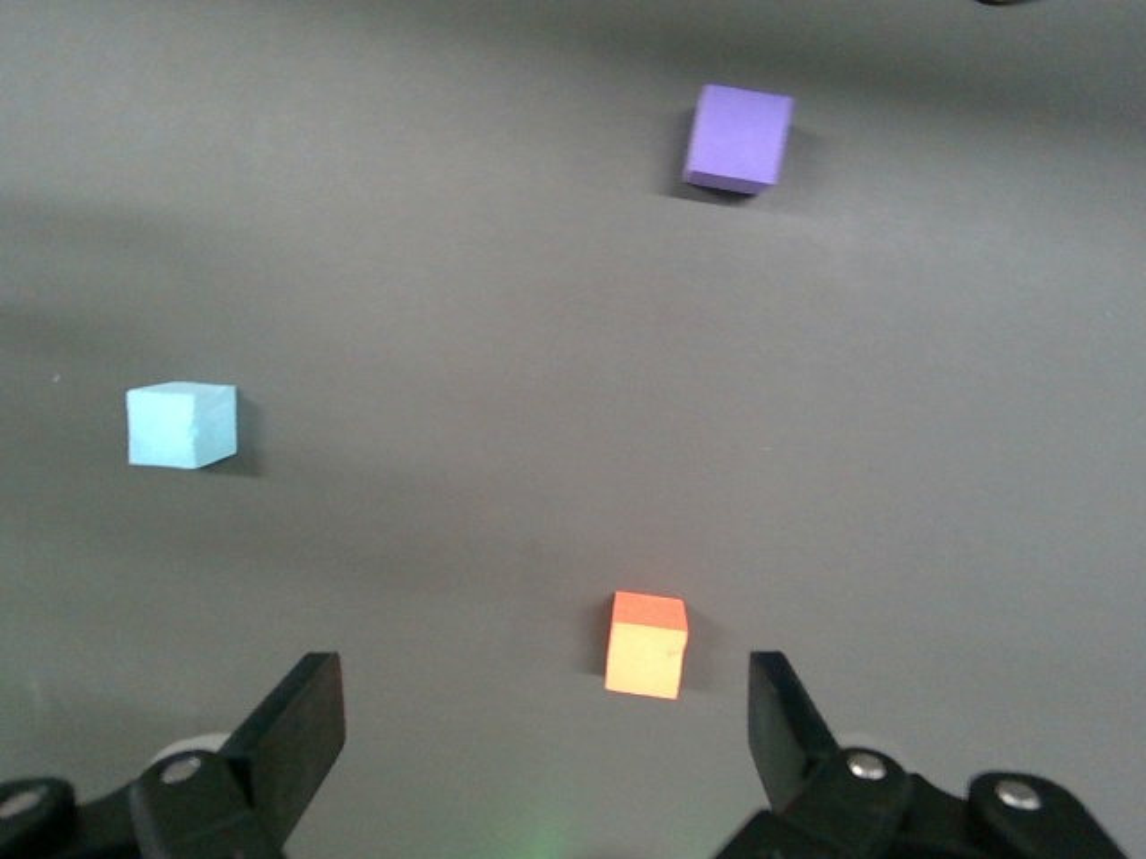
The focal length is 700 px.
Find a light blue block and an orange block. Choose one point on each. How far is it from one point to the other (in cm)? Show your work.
Light blue block: pixel (181, 421), depth ≈ 56.2 cm
Orange block: pixel (650, 625), depth ≈ 57.1 cm
Offset in the image plane ≈ 41.9 cm
Depth offset = 57.1 - 56.2 = 0.9 cm
Total distance = √(offset in the image plane² + depth offset²) = √(41.9² + 0.9²) = 41.9 cm
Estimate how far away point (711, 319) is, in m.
0.576
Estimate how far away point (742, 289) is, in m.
0.570
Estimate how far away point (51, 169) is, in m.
0.593
